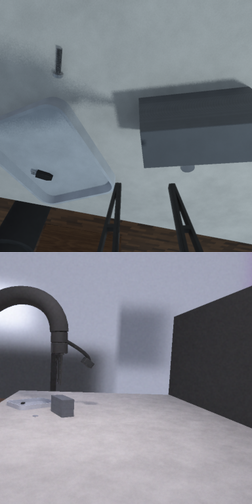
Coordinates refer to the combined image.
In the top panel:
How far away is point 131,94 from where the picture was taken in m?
0.185

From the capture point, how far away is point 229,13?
14.1cm

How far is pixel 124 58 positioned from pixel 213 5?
0.080 m

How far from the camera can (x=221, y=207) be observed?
11.67 inches

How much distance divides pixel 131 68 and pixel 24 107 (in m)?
0.122

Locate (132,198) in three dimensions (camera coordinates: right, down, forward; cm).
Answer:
(1.1, 11.8, 29.2)

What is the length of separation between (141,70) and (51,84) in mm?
91

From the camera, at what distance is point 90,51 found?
16.2 cm

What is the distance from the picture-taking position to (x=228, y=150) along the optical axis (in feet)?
0.480

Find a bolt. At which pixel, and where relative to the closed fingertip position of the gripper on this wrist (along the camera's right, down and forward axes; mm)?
(58, 64), offset (-74, -95, 46)

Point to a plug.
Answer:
(42, 175)

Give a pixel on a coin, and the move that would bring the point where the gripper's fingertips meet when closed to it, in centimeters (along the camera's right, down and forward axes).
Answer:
(187,168), offset (7.1, 1.9, 12.7)

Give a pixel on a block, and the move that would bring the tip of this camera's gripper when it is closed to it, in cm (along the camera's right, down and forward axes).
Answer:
[209,128], offset (5.0, -3.7, 1.7)

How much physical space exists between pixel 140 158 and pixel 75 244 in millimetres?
2050

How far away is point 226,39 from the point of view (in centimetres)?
15.2

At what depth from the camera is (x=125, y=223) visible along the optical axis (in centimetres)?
183.5

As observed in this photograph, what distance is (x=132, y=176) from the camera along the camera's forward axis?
0.260 meters

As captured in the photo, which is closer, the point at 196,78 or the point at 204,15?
the point at 204,15

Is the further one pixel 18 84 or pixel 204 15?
pixel 18 84

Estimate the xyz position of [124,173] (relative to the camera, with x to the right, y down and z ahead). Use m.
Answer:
(-0.003, 0.067, 0.257)
